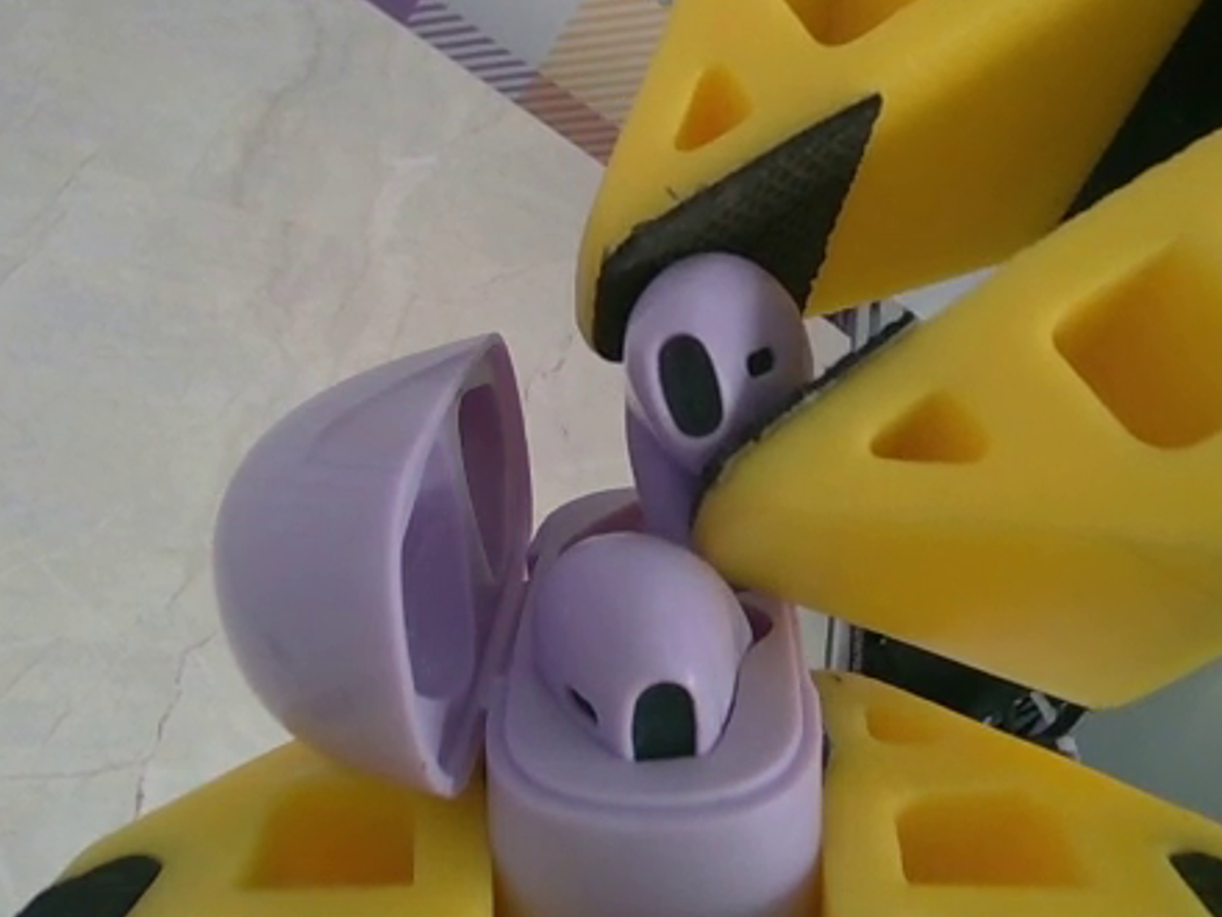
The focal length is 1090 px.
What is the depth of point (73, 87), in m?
0.467
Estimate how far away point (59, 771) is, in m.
0.303
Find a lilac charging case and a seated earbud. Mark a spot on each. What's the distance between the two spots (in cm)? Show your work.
Lilac charging case: at (381, 559), depth ≈ 5.7 cm
Seated earbud: at (642, 629), depth ≈ 6.1 cm
Offset across the image ≈ 1.4 cm
Depth offset = 6.1 - 5.7 = 0.4 cm
Straight-line distance = √(offset across the image² + depth offset²) = √(1.4² + 0.4²) = 1.5 cm
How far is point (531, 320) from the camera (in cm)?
54.2
